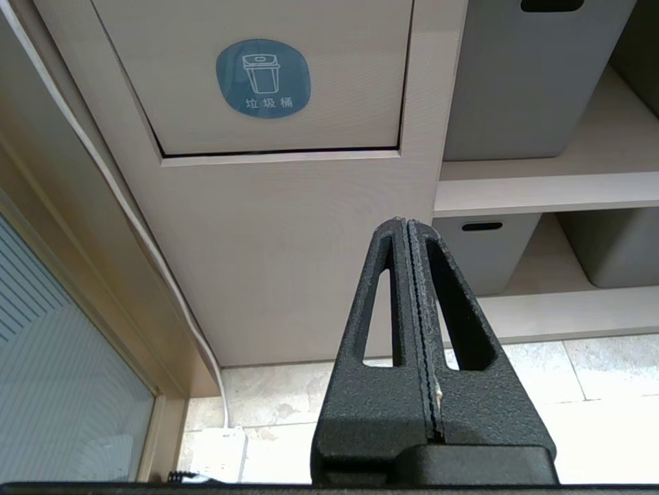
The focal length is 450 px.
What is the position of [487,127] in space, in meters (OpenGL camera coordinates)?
(0.241, 0.182, -0.656)

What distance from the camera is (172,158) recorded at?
1.905ft

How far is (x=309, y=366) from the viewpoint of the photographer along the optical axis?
102.0 centimetres

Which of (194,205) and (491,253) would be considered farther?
(491,253)

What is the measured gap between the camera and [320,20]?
434mm

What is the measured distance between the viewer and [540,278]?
1008 millimetres

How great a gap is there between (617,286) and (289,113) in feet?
2.954

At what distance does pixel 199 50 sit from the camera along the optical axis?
46.3 cm

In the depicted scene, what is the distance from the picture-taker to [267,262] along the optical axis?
73.7 centimetres

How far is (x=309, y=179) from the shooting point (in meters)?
0.595

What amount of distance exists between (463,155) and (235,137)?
37.0 centimetres

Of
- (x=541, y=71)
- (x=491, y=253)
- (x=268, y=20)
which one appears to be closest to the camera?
(x=268, y=20)

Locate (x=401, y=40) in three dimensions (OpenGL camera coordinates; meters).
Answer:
(0.074, 0.210, -0.447)

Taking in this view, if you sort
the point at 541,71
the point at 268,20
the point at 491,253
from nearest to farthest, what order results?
the point at 268,20 → the point at 541,71 → the point at 491,253

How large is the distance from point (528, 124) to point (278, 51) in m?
0.401

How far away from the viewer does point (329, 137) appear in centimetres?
54.5

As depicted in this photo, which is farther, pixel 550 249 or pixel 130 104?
pixel 550 249

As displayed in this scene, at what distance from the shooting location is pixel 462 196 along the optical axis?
25.43 inches

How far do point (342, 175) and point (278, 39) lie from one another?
0.192 meters

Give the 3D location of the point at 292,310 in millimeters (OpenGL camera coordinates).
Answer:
(-70, -121, -861)

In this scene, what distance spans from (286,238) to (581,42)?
490mm

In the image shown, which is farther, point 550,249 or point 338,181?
point 550,249

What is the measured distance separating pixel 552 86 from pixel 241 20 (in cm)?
43.9
